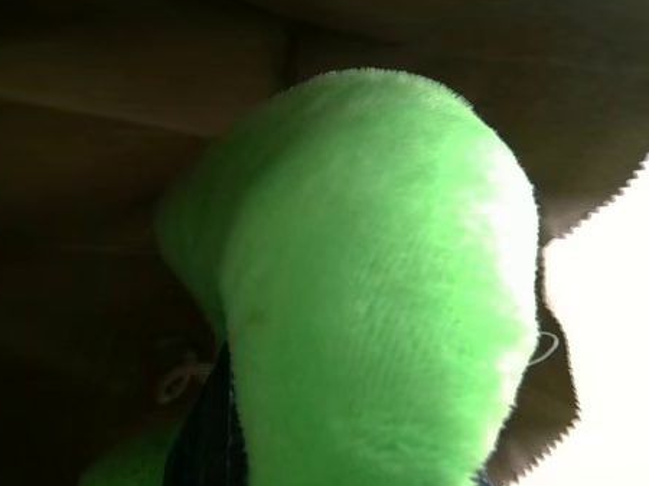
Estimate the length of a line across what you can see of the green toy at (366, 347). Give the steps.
Real span: about 3.5 cm
Edges: (235, 385), (537, 299)
Apparent span = sqrt((537 - 235)^2 + (385 - 299)^2) = 314 px
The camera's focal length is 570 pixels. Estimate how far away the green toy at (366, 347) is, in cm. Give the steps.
Distance = focal length * real span / apparent span = 570 * 3.5 / 314 = 6.4 cm
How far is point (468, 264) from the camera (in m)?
0.060
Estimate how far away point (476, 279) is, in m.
0.060
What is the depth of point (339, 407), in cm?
6.0
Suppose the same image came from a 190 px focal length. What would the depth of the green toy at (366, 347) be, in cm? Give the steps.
Distance = focal length * real span / apparent span = 190 * 3.5 / 314 = 2.1 cm
